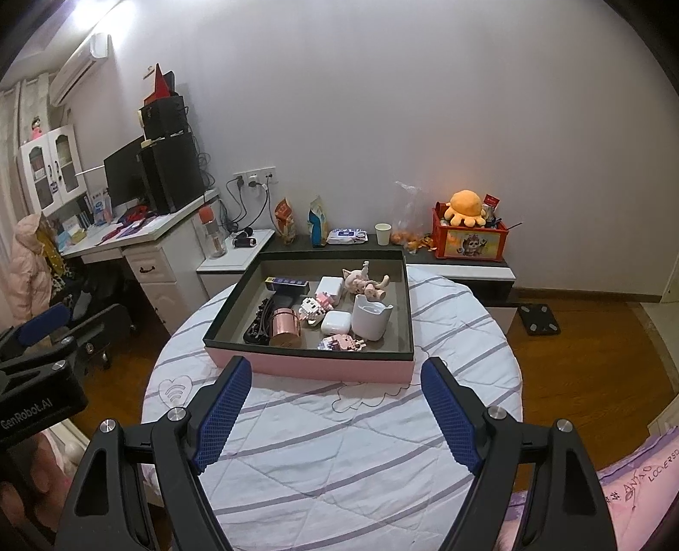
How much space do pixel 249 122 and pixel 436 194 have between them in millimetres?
985

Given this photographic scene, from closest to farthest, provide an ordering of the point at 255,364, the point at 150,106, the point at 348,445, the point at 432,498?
the point at 432,498
the point at 348,445
the point at 255,364
the point at 150,106

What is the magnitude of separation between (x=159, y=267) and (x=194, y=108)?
2.897 ft

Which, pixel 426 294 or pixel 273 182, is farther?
pixel 273 182

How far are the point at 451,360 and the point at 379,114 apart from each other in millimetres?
1087

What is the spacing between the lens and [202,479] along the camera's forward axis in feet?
0.679

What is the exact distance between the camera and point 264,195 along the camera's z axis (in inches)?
51.79

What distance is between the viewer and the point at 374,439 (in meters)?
0.251

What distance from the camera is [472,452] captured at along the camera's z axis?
0.192 ft

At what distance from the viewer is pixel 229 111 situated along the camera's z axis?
1083 millimetres

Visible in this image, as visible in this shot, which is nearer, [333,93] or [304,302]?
[304,302]

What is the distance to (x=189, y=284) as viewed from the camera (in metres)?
1.134

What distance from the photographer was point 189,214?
113.6 centimetres

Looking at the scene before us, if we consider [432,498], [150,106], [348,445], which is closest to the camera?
[432,498]

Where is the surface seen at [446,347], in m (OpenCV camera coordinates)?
(0.154, 0.101, 0.348)

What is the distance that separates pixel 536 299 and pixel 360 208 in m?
1.253

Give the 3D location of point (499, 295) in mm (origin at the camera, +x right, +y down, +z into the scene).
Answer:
(715, 80, 1027)

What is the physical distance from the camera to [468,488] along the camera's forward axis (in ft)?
0.590

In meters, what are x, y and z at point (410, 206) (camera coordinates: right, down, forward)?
(0.305, -0.302, 1.099)

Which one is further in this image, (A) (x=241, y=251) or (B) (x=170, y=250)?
(A) (x=241, y=251)

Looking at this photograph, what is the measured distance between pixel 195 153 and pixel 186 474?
1.488 m

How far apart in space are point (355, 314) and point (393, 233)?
942 mm

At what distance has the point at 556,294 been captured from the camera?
52.26 inches
